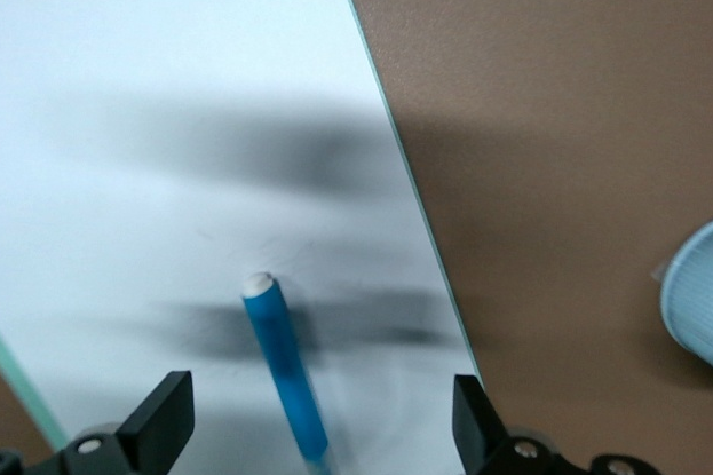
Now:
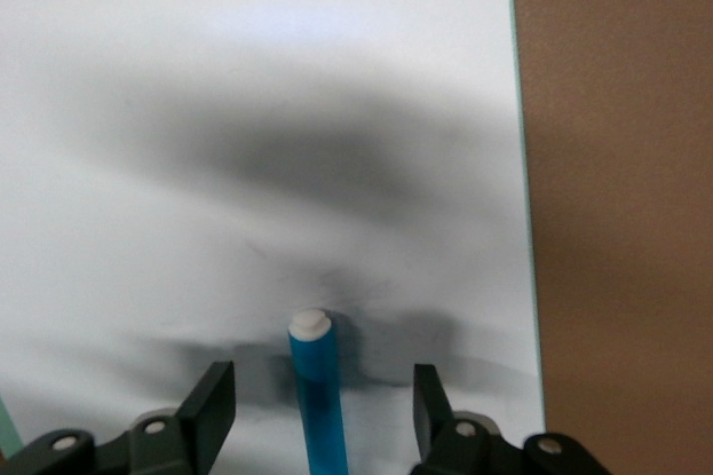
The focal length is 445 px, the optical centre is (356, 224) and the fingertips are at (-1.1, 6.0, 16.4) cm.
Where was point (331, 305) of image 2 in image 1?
[272, 267]
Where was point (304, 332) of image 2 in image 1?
[253, 290]
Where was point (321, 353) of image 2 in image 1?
[268, 304]
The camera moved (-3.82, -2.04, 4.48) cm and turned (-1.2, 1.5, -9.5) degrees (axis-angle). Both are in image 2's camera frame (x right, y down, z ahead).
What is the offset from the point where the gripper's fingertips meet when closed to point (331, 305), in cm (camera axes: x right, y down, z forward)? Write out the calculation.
In image 1: (272, 267)
Lens distortion: small
With the camera's turn undone = (272, 267) rotated by (1.2, -1.5, 9.5) degrees = (255, 242)
Parallax in x = 255 - 331 = -76 px
Pixels from centre = 255 - 356 = -101 px
Depth = (focal length × move right - pixels from centre × move ahead) / parallax = (445 × (-3.82) - (-101) × 4.48) / (-76) = (-1699.9 - (-452.48)) / (-76) = -1247.42 / (-76) = 16.4 cm
Right of the camera = (x - centre x) × depth / focal length = (331 - 356) × 16.4 / 445 = -0.9 cm
Down from the camera = (y - centre y) × depth / focal length = (305 - 224) × 16.4 / 445 = 3.0 cm
From the fingertips = (right, down, depth) - fingertips = (-0.9, 3.0, 16.4) - (-1.1, 6.0, 16.4) = (0.2, -3.0, 0.0) cm
Between the fingers? no
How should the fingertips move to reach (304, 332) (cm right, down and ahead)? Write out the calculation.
In image 1: (253, 290)
Lens distortion: small
With the camera's turn undone = (253, 290) rotated by (1.2, -1.5, 9.5) degrees = (232, 262)
Parallax in x = 232 - 304 = -72 px
Pixels from centre = 232 - 356 = -124 px
Depth = (focal length × move right - pixels from centre × move ahead) / parallax = (445 × (-3.82) - (-124) × 4.48) / (-72) = (-1699.9 - (-555.52)) / (-72) = -1144.38 / (-72) = 15.9 cm
Right of the camera = (x - centre x) × depth / focal length = (304 - 356) × 15.9 / 445 = -1.9 cm
Down from the camera = (y - centre y) × depth / focal length = (332 - 224) × 15.9 / 445 = 3.9 cm
From the fingertips = (right, down, depth) - fingertips = (-1.9, 3.9, 15.9) - (-1.1, 6.0, 16.4) = (-0.8, -2.1, -0.5) cm
Between the fingers? no
